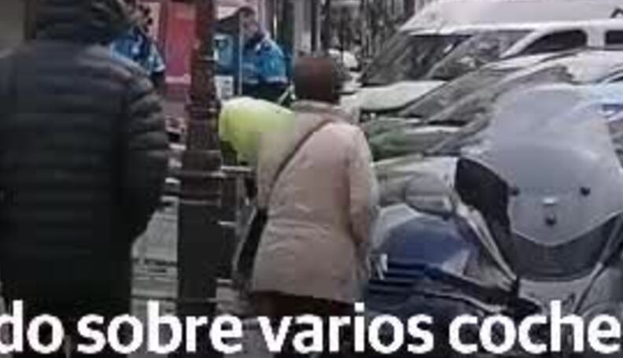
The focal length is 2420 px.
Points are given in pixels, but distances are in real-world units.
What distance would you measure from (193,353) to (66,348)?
17.0 feet

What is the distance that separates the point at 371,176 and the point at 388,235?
2.58 m

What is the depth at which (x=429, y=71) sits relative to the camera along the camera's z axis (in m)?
29.2

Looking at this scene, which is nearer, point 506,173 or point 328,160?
point 506,173

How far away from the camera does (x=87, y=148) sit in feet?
24.4

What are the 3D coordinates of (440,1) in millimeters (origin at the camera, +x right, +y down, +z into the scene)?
(1781, -2451, 33550)

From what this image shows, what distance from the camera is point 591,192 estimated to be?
23.1 feet

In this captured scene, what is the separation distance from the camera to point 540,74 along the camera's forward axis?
19.6 m

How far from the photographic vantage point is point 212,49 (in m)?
13.5

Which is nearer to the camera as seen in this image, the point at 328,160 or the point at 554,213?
the point at 554,213

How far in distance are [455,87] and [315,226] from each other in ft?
39.0

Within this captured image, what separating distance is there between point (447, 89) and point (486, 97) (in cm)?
174

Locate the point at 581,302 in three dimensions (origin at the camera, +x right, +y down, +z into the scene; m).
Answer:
(0.76, 0.35, 6.90)

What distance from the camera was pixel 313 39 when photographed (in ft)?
218

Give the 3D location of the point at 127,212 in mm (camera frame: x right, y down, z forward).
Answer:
(-567, 103, 7476)

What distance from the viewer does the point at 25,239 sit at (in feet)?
24.4

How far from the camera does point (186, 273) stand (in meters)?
12.9

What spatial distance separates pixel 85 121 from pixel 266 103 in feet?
25.1

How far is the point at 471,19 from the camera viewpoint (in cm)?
3112

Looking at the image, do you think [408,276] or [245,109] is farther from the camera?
[245,109]

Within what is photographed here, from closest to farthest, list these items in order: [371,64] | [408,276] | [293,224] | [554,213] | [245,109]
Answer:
[554,213]
[293,224]
[408,276]
[245,109]
[371,64]

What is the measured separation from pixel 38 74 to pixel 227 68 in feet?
58.9

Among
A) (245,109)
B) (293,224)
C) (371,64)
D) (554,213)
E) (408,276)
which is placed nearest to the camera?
(554,213)
